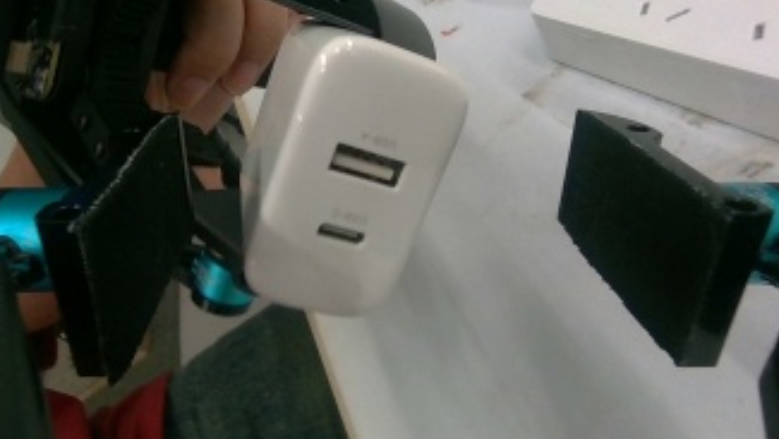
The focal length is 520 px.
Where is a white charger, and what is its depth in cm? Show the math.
Position in the image: (341, 241)
Edge pixels: (298, 304), (385, 43)
Span in pixels = √((385 - 298)² + (304 - 43)²) = 275 px
Actual span ≈ 5.8 cm
Distance = focal length × actual span / span in pixels = 520 × 5.8 / 275 = 11.0 cm
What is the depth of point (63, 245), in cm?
7.0
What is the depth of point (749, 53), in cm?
16.3
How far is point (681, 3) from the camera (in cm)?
19.2
